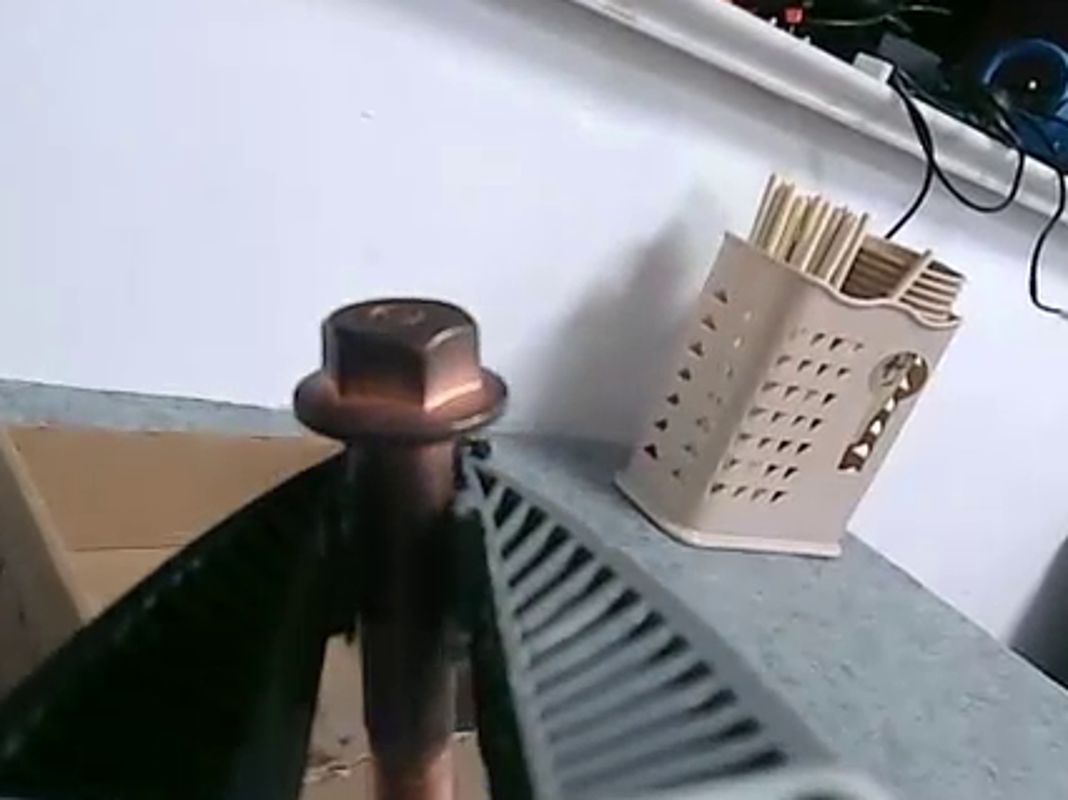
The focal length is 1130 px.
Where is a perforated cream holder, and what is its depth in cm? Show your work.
Pixel: (793, 384)
Opposite edges: (719, 548), (864, 234)
Span in pixels = √((864 − 719)² + (548 − 234)²) = 346 px
True span ≈ 19.4 cm
Distance from the camera = focal length × true span ÷ span in pixels = 1130 × 19.4 ÷ 346 = 63.4 cm
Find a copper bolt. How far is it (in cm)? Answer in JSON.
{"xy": [399, 455], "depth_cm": 11.7}
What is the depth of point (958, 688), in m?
0.567
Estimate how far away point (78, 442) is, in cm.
37.2
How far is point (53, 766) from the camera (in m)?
0.084
